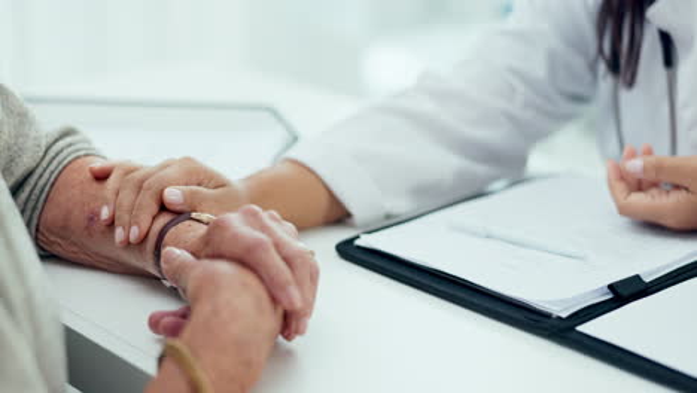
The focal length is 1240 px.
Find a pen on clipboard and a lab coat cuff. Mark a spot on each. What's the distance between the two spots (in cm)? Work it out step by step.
Pen on clipboard: pixel (514, 240), depth ≈ 117.5 cm
Lab coat cuff: pixel (343, 180), depth ≈ 128.8 cm
Difference across the image ≈ 17.2 cm
Depth difference = 128.8 - 117.5 = 11.3 cm
Distance = √(difference across the image² + depth difference²) = √(17.2² + 11.3²) = 20.6 cm
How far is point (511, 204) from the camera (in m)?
1.283
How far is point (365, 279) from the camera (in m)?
1.142
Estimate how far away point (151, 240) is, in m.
1.107
